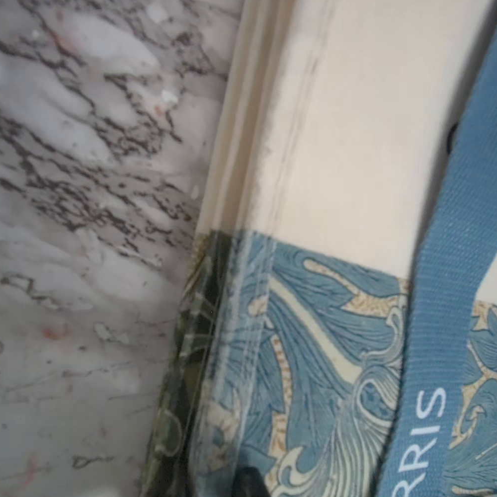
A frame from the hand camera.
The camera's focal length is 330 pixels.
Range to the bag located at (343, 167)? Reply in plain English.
From the lens, the bag located at (343, 167) is about 9.5 cm away.
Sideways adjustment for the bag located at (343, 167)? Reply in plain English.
The lateral move that lines the hand up with the bag located at (343, 167) is 3.9 cm right.
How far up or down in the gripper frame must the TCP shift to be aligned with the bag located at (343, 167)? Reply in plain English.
The gripper's vertical error to the bag located at (343, 167), expressed in its own frame, is 7.4 cm up.
